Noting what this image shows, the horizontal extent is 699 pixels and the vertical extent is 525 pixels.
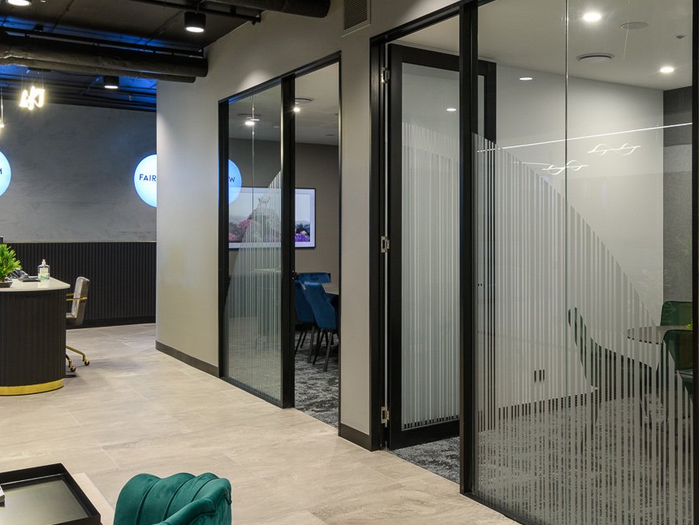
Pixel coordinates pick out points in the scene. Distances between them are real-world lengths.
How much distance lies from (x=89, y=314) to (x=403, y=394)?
8.53 meters

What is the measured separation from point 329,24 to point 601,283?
327cm

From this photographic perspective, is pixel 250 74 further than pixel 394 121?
Yes

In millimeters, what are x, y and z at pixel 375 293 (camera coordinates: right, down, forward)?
(194, 206, 5293)

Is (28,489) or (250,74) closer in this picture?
(28,489)

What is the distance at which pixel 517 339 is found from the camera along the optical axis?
4.08 meters

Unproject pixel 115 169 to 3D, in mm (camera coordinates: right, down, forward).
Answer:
(-3665, -1501, 12824)

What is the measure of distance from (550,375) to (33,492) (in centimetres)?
238

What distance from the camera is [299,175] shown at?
12.9 meters

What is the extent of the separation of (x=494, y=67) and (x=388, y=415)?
8.14 ft

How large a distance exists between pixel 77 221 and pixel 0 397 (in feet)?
18.0

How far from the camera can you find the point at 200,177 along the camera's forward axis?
8399mm

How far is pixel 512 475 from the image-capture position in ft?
13.4

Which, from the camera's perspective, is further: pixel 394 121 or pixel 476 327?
pixel 394 121

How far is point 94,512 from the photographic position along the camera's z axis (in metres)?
3.07

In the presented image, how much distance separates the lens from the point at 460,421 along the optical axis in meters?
4.49

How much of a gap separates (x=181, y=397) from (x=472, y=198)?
13.0ft

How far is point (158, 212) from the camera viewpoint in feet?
31.6

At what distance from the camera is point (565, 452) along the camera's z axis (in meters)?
3.71

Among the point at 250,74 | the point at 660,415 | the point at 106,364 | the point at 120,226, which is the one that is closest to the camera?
the point at 660,415

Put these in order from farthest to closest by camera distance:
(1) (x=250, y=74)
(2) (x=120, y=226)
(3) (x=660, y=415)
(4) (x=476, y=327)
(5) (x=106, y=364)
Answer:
(2) (x=120, y=226)
(5) (x=106, y=364)
(1) (x=250, y=74)
(4) (x=476, y=327)
(3) (x=660, y=415)

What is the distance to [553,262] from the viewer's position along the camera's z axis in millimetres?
3805

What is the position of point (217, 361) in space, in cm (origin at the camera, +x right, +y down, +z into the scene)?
(-128, 97, 801)
